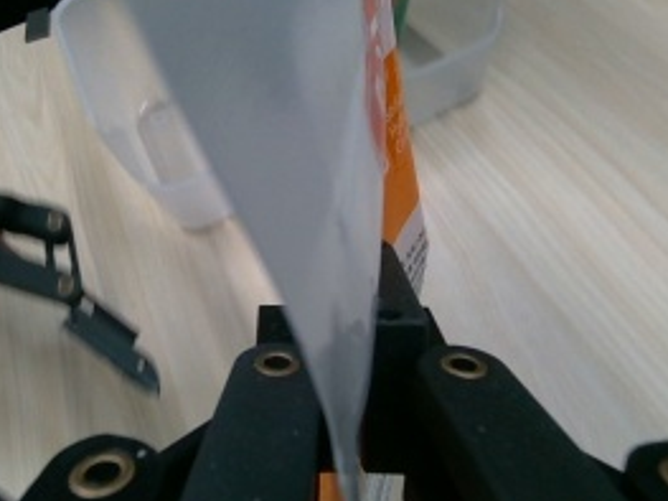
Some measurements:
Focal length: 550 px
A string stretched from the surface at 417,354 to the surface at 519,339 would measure 20.5 cm.
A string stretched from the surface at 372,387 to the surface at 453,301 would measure 20.9 cm.
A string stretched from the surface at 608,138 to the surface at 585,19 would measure 11.1 cm.
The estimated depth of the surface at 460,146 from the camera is 33.7 cm.
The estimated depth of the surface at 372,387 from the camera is 8.0 cm.
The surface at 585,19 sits 38.7 cm from the camera.
